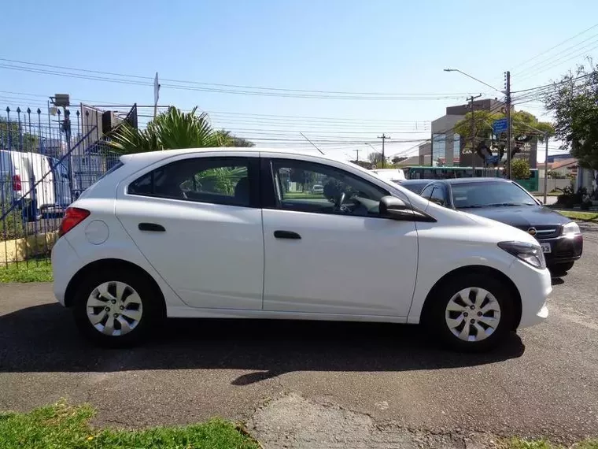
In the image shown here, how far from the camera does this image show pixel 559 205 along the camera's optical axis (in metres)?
36.8

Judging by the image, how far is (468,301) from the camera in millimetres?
4414

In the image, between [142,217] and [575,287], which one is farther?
[575,287]

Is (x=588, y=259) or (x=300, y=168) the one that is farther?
(x=588, y=259)

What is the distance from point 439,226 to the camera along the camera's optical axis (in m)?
4.44

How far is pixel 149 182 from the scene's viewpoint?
458cm

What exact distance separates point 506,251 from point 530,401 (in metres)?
1.30

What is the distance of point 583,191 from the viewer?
119ft

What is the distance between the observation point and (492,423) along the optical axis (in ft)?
10.8

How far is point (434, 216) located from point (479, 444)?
1957mm

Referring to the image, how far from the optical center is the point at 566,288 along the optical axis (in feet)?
23.3

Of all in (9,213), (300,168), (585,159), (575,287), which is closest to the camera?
(300,168)

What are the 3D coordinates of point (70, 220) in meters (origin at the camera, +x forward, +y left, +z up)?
(4.45, 1.94, 0.04)

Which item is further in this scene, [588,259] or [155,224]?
[588,259]

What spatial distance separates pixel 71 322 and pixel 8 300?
1.36m

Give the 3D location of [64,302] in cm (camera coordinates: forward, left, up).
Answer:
(450, 202, -67)

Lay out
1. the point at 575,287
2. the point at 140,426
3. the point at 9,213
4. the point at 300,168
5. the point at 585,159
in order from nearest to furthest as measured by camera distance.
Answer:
the point at 140,426 < the point at 300,168 < the point at 575,287 < the point at 9,213 < the point at 585,159

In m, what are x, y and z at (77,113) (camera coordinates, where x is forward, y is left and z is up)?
(9.41, 3.99, 1.99)

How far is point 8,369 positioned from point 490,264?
3971mm

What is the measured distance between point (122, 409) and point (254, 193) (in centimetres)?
199

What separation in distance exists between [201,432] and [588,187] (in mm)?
45841

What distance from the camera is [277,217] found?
4387 mm

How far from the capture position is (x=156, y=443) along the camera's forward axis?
116 inches
